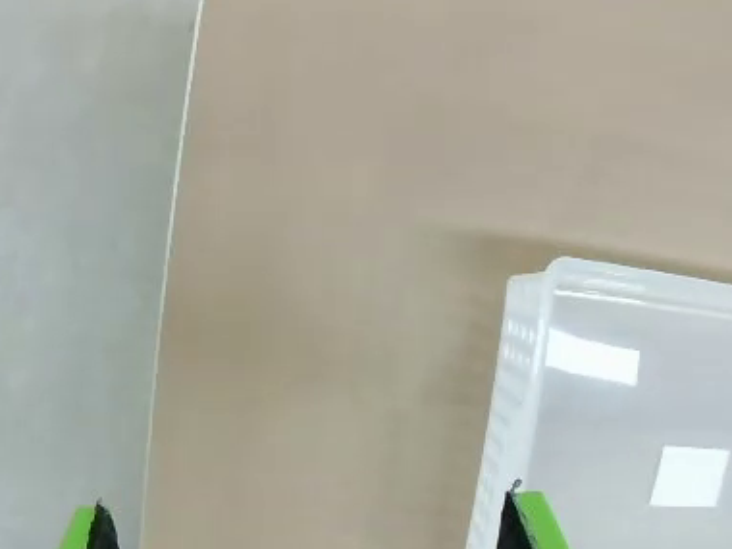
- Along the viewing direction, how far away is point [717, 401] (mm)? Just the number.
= 363
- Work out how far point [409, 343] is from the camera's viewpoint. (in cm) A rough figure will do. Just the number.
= 34
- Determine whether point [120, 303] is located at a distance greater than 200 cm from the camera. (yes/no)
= No.
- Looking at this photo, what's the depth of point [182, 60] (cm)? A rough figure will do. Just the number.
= 115
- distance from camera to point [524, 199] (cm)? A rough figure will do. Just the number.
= 34
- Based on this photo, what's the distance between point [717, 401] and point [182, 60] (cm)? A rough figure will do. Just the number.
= 104
